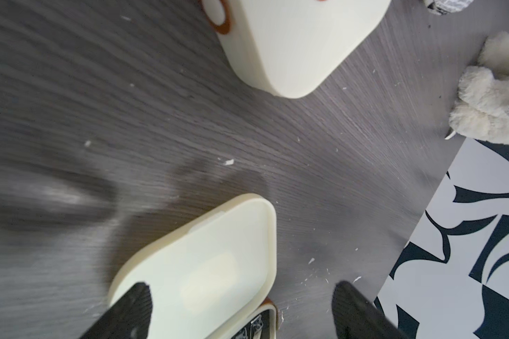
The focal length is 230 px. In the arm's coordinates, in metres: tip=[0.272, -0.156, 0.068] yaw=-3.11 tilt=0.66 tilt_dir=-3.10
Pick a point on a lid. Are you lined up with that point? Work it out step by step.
Lid: pixel (206, 269)
Where the gripper would land if it went straight down: (184, 230)
Offset right in the image ≈ 0.012 m
Offset up in the image ≈ -0.035 m
Image right, in the arm's axes = (cos(yaw), sin(yaw)) = (cos(-3.11), sin(-3.11)) = (-1.000, -0.032)
Image up, in the arm's axes = (-sin(yaw), cos(yaw)) = (0.032, -1.000)
Move = offset right * image right + offset up * image up = 0.012 * (-1.000, -0.032) + (-0.035) * (0.032, -1.000) = (-0.013, 0.035) m
Target = tip + move = (0.272, -0.156) + (-0.013, 0.035) = (0.259, -0.121) m
Distance to move = sqrt((-0.013)^2 + 0.035^2) = 0.037 m
Lined up (within 0.02 m)? 0.037 >= 0.02, so no
